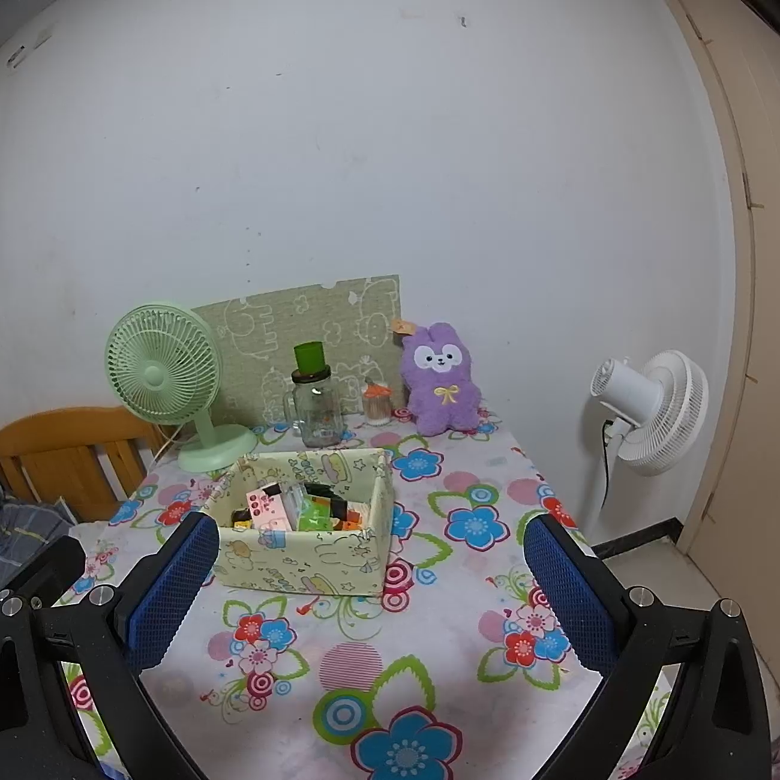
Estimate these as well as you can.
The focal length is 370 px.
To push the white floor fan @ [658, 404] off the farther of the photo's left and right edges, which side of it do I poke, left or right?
right
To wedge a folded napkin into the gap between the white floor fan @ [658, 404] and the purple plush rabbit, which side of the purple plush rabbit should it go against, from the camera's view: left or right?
right
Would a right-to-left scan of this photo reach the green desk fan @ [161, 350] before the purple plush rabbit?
no
